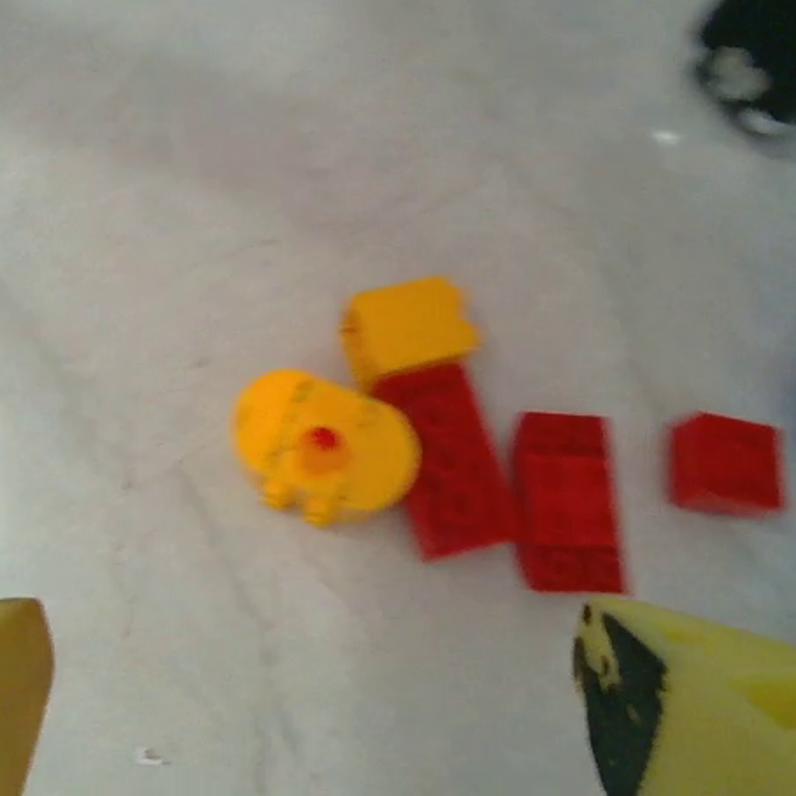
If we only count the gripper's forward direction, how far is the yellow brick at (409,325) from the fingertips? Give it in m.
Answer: 0.161
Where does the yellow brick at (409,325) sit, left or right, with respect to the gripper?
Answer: right
